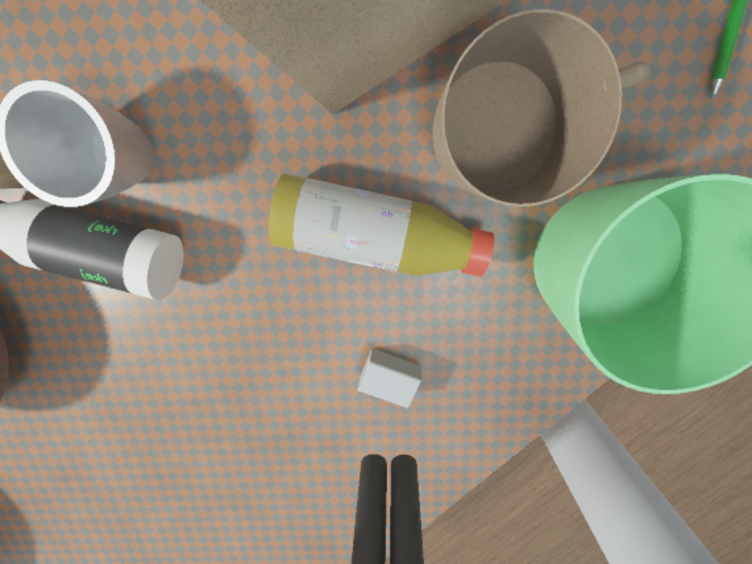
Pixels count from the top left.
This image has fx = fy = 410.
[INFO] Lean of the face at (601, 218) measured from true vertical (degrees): 3
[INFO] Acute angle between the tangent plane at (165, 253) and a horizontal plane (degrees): 90
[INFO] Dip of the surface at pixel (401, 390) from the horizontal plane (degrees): 0
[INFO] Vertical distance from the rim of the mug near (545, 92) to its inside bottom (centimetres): 7.7
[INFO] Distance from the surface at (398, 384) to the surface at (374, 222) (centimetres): 12.2
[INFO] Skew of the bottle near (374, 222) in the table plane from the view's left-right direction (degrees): 11
